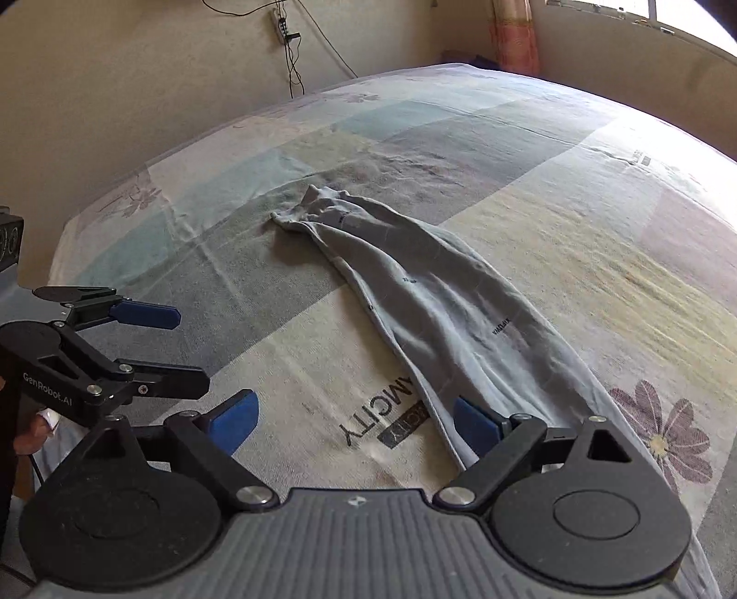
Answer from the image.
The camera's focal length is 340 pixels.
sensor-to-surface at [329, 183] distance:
42.8 centimeters
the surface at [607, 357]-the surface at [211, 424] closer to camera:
the surface at [211, 424]
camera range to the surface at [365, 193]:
39.3 centimeters
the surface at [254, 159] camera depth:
55.9 centimeters
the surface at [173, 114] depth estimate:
116.2 centimeters
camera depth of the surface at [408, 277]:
28.0 centimeters
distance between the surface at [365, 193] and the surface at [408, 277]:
16.5 centimeters
